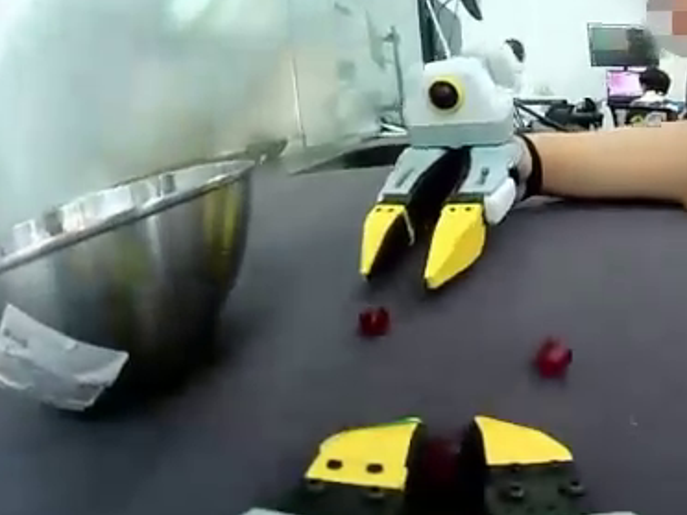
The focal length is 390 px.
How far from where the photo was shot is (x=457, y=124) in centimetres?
26.3

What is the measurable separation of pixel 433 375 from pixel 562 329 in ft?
0.22

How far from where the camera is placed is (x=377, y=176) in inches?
26.76

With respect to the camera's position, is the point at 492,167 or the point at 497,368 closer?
the point at 497,368

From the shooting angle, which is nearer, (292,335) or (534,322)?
(534,322)

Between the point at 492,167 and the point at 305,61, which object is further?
the point at 305,61

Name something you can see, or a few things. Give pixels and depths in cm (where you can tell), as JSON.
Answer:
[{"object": "table", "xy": [372, 320], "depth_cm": 19.0}, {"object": "white label", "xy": [54, 359]}, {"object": "steel bowl", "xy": [93, 287]}]

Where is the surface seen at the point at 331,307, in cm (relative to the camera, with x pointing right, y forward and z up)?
(-0.7, 22.9, -2.9)

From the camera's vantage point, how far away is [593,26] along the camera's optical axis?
87.51 inches

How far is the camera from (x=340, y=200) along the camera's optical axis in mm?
519

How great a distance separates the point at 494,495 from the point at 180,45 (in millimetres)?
796

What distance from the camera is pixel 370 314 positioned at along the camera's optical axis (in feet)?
0.63

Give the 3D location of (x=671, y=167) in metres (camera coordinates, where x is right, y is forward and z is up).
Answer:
(0.305, 0.267, 0.090)

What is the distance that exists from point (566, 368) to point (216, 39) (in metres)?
0.86

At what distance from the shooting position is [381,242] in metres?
0.23

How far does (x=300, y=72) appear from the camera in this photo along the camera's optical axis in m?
1.09

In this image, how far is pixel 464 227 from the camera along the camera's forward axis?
0.21 metres

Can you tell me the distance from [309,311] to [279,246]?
148 mm
